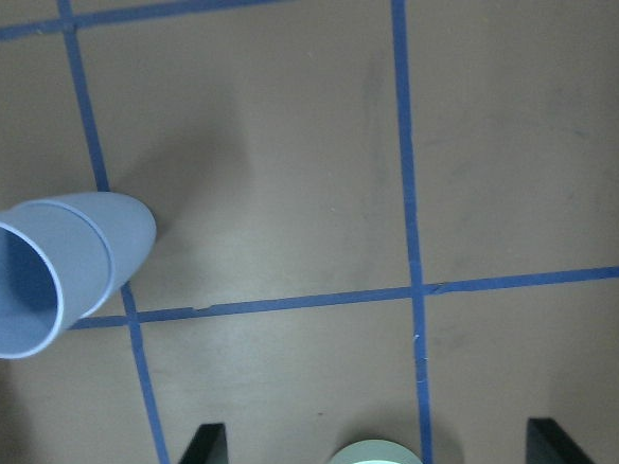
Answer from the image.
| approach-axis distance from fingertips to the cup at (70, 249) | 12 centimeters |
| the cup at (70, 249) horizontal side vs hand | left |
